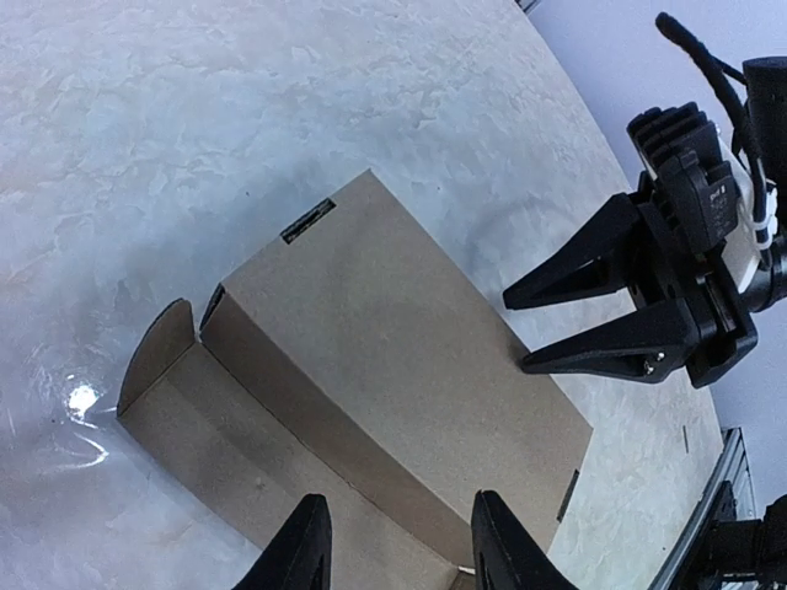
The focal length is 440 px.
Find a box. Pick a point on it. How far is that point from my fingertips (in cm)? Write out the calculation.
Where the fingertips would meet: pixel (400, 510), depth ≈ 9.4 cm
Box: pixel (351, 326), depth ≈ 15.8 cm
Forward = object depth - fingertip depth = 15.8 - 9.4 = 6.4 cm
Right of the fingertips ≈ -1.7 cm
Down from the fingertips ≈ -4.0 cm
Total distance = √(forward² + right² + down²) = √(6.4² + (-1.7)² + (-4.0)²) = 7.7 cm
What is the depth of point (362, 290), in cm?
16.5
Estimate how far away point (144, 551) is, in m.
0.136
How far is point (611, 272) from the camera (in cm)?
19.8
